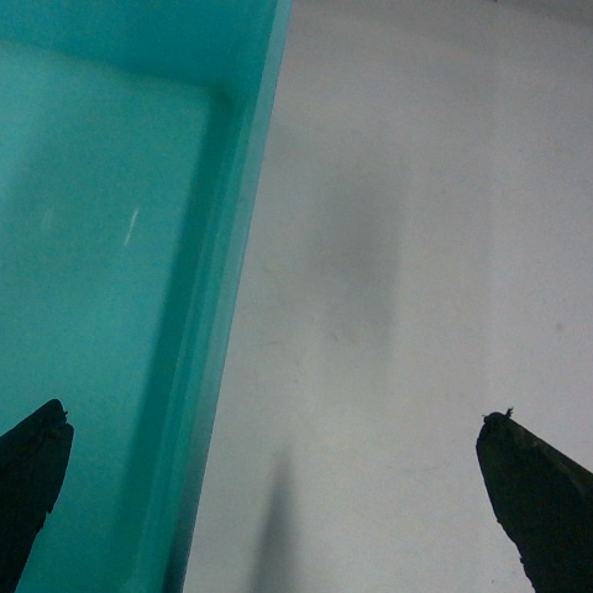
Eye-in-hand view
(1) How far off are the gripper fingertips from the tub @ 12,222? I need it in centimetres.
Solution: 16.1cm
